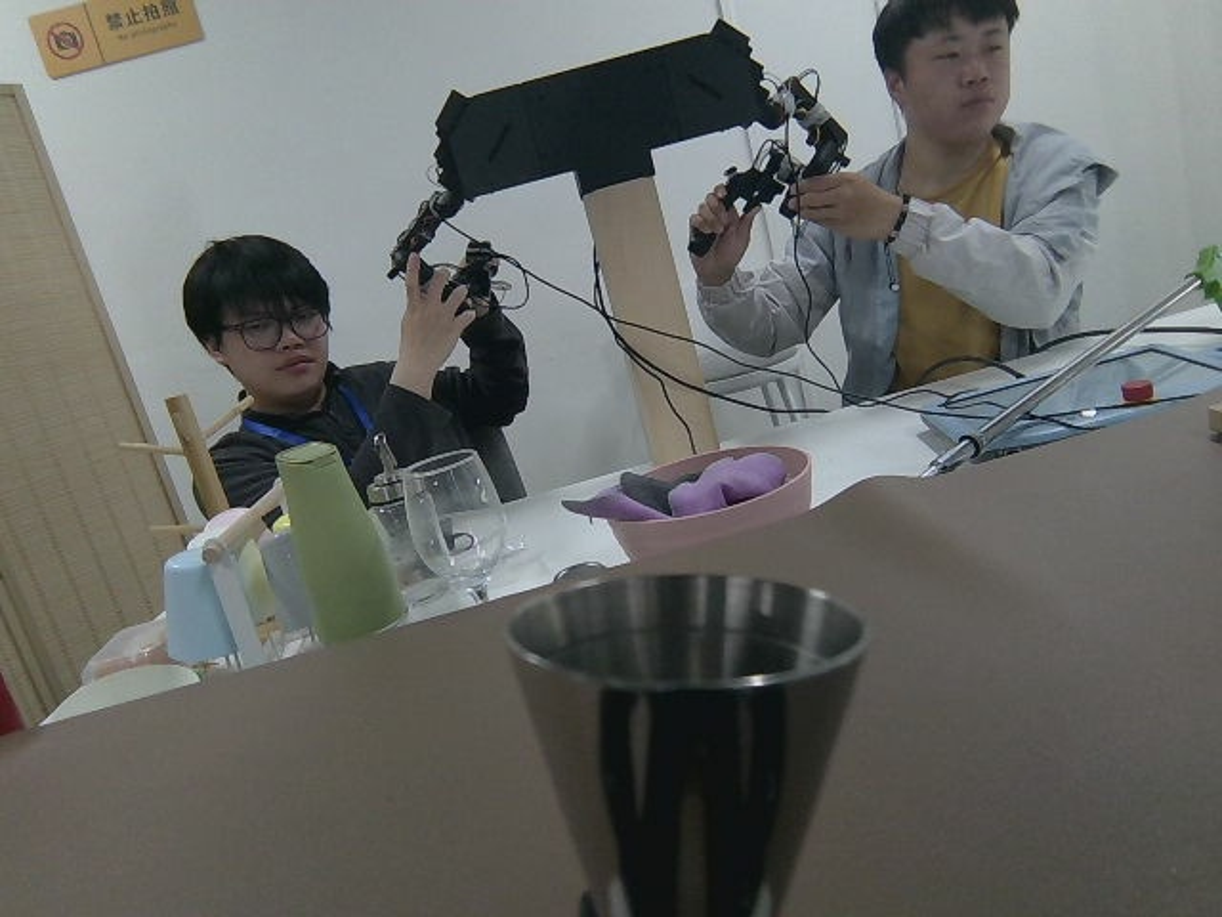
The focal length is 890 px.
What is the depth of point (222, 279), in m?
1.258
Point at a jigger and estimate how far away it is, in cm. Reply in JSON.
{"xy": [684, 696], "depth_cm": 12.0}
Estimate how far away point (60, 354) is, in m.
1.818
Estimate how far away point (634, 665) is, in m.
0.150
